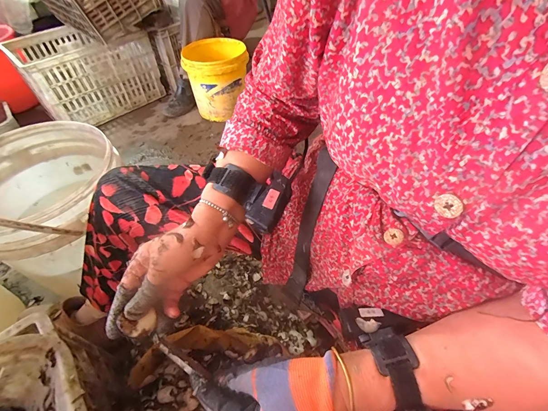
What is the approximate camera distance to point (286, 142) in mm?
346

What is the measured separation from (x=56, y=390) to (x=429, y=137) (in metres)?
0.471

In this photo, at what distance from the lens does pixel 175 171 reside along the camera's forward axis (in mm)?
456

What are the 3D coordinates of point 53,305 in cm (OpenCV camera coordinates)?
(-53.0, 24.1, 67.2)

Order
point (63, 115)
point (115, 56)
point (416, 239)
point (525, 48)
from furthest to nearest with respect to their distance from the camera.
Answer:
point (115, 56)
point (63, 115)
point (416, 239)
point (525, 48)

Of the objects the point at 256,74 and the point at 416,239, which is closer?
the point at 416,239

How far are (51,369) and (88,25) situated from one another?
118.5cm

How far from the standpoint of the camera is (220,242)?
32.1 centimetres

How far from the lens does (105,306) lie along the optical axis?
0.583m

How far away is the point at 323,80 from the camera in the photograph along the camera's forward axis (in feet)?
0.820

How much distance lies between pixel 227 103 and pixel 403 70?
123.1 centimetres

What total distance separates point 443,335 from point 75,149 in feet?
2.654

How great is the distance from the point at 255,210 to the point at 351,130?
0.468 feet

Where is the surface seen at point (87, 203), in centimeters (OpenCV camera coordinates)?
(-33.5, -0.4, 50.3)

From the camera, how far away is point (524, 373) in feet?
0.703

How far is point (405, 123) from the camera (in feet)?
0.616

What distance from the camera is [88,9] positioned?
1006 millimetres

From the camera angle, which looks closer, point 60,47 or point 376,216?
point 376,216

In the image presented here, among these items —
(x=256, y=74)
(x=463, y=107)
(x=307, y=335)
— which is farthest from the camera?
(x=307, y=335)

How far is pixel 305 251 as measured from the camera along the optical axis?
1.202 ft

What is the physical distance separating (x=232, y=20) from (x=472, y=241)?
5.302ft

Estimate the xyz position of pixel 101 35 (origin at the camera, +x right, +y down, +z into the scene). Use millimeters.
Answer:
(-662, -653, 1073)

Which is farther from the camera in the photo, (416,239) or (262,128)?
(262,128)
